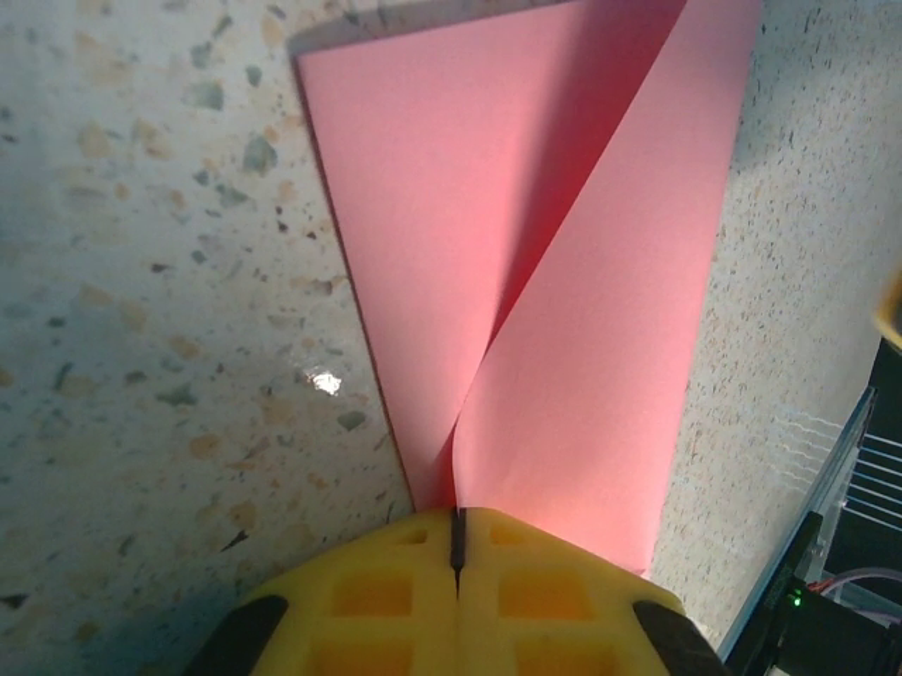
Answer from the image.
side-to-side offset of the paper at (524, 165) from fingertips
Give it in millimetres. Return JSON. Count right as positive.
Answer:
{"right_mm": 10}
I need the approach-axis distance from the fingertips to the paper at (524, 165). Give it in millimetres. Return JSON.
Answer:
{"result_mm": 18}
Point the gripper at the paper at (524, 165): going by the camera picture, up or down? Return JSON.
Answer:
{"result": "up"}
